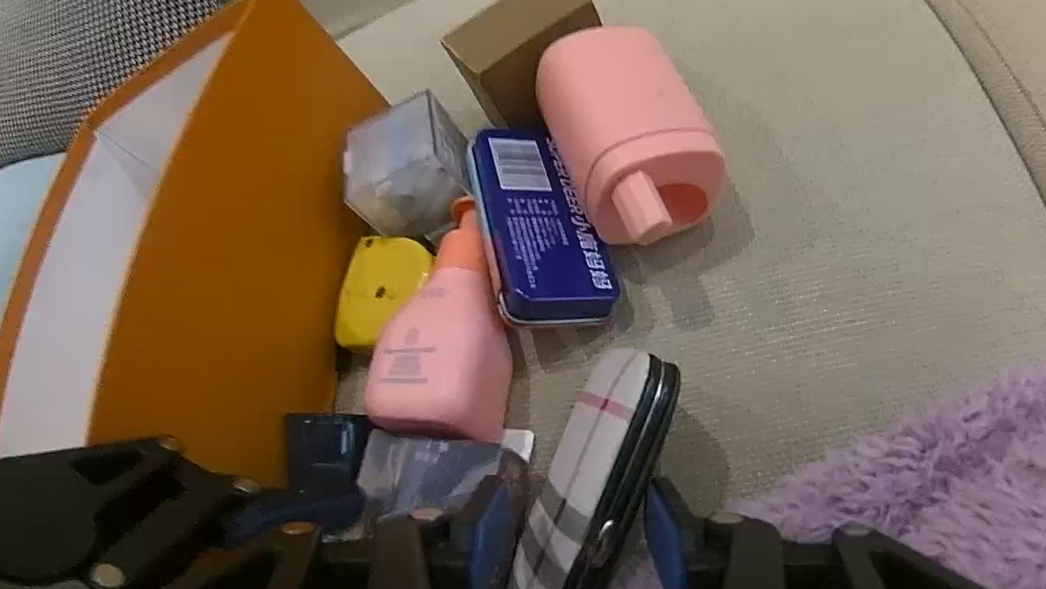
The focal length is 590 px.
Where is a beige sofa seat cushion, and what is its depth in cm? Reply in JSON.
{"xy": [864, 151], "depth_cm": 21.2}
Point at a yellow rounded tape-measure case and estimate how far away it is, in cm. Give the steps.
Pixel: (380, 289)
Opposite edges: (348, 350), (404, 237)
Span in the image = √((404 - 348)² + (350 - 237)²) = 126 px
Physical span ≈ 5.2 cm
Depth = focal length × physical span / span in the image = 590 × 5.2 / 126 = 24.3 cm
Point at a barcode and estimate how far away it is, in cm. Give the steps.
Pixel: (523, 165)
Opposite edges: (494, 164), (544, 166)
Span in the image = √((544 - 494)² + (166 - 164)²) = 50 px
Physical span ≈ 1.9 cm
Depth = focal length × physical span / span in the image = 590 × 1.9 / 50 = 22.4 cm
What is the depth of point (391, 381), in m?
0.184
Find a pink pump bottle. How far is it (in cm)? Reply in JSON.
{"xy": [443, 340], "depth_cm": 18.6}
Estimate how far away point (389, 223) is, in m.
0.232
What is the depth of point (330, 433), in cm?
19.9
